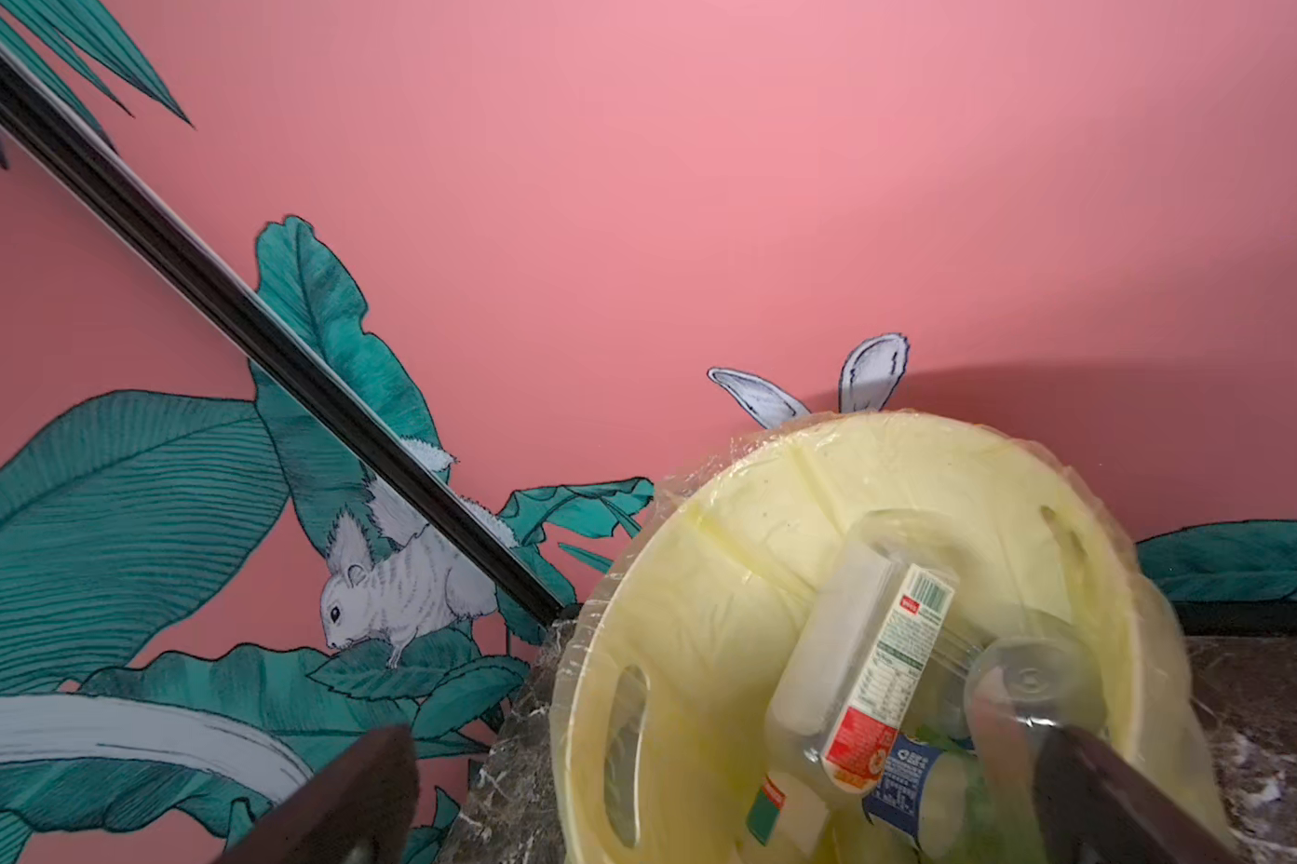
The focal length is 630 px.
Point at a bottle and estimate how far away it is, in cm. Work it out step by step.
Position in the image: (873, 623)
Endpoints: (777, 690), (895, 738)
Apparent size = √((895 - 777)² + (738 - 690)²) = 127 px
Real size ≈ 7.0 cm
Distance from the camera = focal length × real size / apparent size = 630 × 7.0 / 127 = 34.7 cm
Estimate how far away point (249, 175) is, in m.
0.553
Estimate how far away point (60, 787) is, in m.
0.505
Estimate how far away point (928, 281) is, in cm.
41.6
